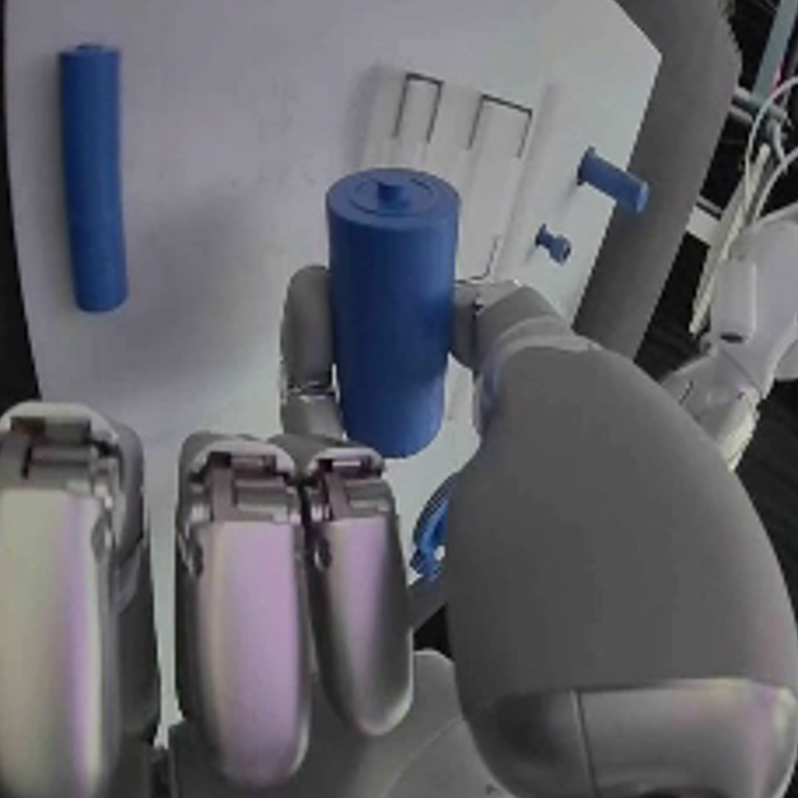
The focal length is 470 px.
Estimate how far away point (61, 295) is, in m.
0.10
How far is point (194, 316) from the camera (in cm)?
14.2
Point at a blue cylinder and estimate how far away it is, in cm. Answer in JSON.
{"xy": [89, 92], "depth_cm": 8.0}
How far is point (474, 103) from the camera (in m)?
0.17
